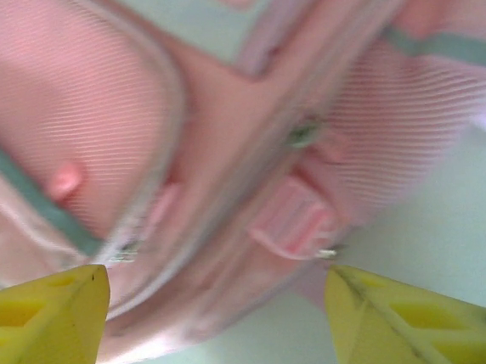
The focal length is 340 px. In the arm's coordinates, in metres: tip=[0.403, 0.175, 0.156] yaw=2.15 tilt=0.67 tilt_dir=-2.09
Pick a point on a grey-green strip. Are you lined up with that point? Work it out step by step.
Grey-green strip: pixel (462, 48)
Where the gripper would land, going straight down: (266, 250)
Error right in the picture ~ 0.083 m
Error up in the picture ~ 0.085 m
Picture right, in the arm's axes = (cos(yaw), sin(yaw)) = (cos(2.15), sin(2.15)) = (-0.547, 0.837)
Picture up, in the arm's axes = (-sin(yaw), cos(yaw)) = (-0.837, -0.547)
Move = error right * picture right + error up * picture up = 0.083 * (-0.547, 0.837) + 0.085 * (-0.837, -0.547) = (-0.117, 0.023) m
New position = tip + move = (0.403, 0.175) + (-0.117, 0.023) = (0.286, 0.198) m
Distance to move = sqrt((-0.117)**2 + 0.023**2) = 0.119 m
Lined up (within 0.02 m)? 0.119 >= 0.02, so no
